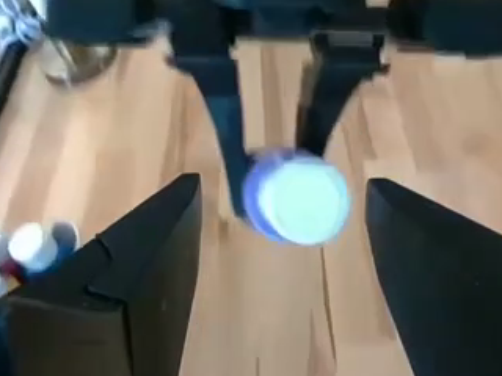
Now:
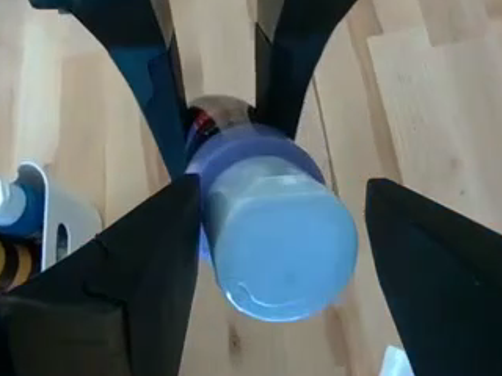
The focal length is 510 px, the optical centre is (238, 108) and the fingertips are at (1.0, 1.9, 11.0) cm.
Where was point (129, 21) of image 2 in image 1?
[223, 81]
